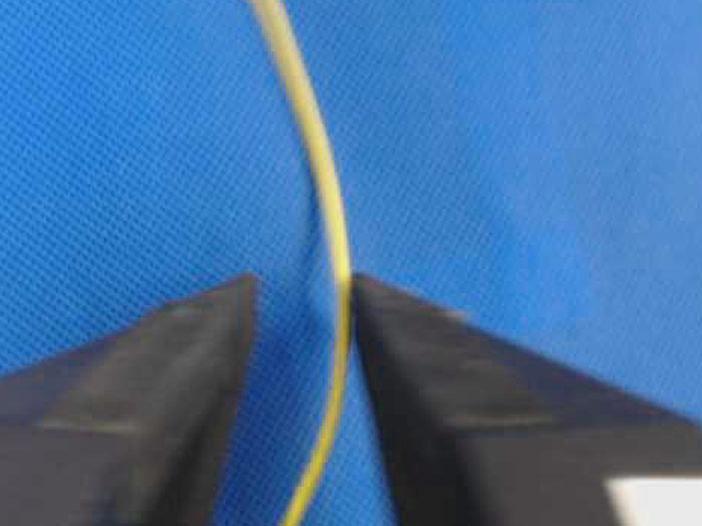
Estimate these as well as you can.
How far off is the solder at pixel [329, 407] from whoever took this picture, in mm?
Approximately 167 millimeters
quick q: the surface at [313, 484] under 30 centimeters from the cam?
Yep
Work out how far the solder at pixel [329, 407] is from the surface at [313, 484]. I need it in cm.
Approximately 1.4 centimeters
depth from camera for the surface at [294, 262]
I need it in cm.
Approximately 16.7 centimeters
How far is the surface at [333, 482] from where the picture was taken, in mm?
Approximately 164 millimeters
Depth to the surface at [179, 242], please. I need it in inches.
Approximately 6.4 inches
